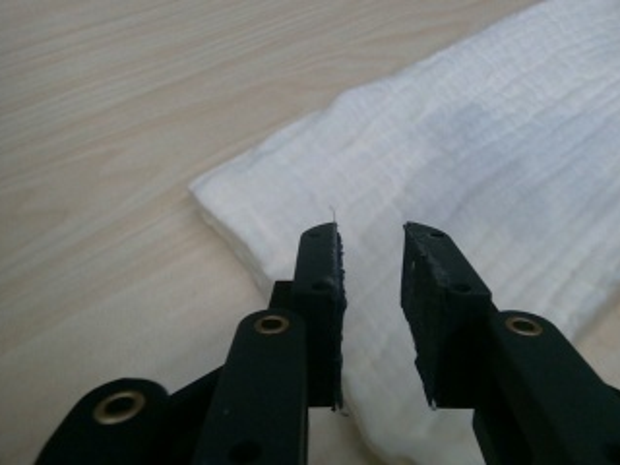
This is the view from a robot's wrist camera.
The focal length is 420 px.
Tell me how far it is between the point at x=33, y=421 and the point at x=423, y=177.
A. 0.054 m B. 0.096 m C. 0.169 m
C
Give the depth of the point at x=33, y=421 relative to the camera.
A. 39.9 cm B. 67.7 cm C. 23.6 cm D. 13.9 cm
D
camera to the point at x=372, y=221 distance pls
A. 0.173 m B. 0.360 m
A
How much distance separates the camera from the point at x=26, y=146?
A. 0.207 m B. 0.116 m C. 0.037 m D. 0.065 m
A
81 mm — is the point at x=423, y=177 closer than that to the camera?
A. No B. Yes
A
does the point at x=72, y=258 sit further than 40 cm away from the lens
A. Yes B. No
B
